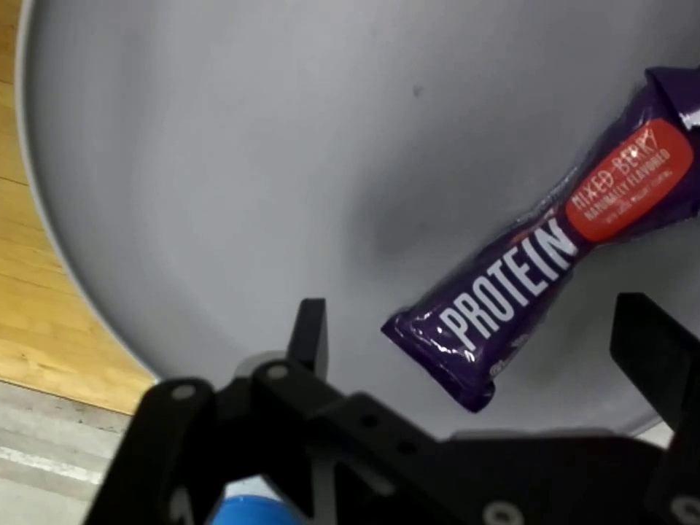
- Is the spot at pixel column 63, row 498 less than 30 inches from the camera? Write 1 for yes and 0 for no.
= 0
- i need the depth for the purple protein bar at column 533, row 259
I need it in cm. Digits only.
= 16.3
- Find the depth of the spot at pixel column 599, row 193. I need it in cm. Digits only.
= 14.8
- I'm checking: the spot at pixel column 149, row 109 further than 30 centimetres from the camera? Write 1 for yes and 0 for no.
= 0
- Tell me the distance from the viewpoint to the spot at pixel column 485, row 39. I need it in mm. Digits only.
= 158
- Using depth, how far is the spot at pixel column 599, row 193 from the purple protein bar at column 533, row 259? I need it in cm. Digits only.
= 2.8
